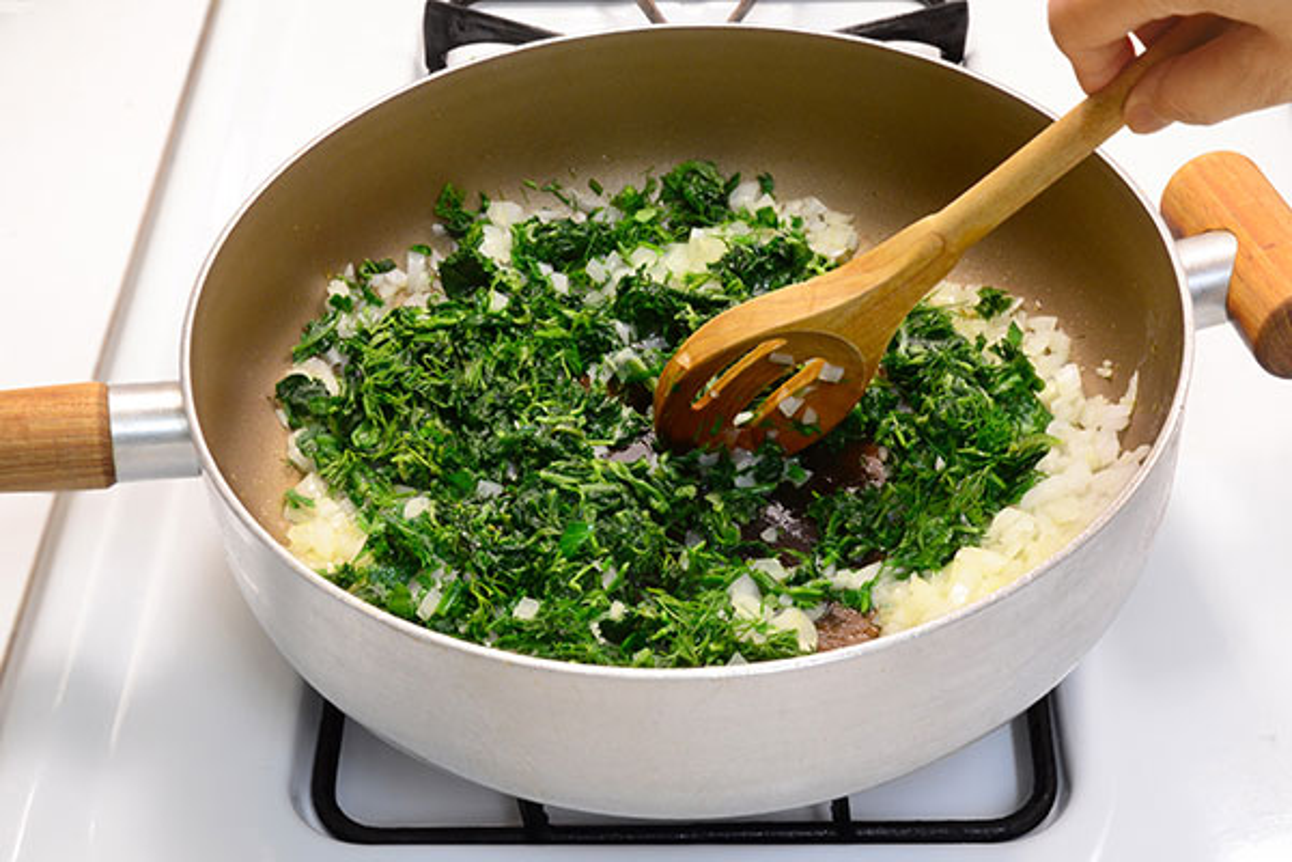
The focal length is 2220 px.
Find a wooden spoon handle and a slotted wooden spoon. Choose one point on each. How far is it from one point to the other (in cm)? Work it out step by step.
Wooden spoon handle: at (1060, 145), depth: about 58.4 cm
Slotted wooden spoon: at (866, 298), depth: about 63.0 cm
Offset in the image plane: about 6.0 cm
Depth offset = 63.0 - 58.4 = 4.6 cm
Total distance = sqrt(offset in the image plane^2 + depth offset^2) = sqrt(6.0^2 + 4.6^2) = 7.6 cm
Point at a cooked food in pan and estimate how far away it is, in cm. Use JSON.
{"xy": [625, 524], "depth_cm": 64.6}
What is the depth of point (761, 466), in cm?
67.2
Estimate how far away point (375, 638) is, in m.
0.535
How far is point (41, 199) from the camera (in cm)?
72.9
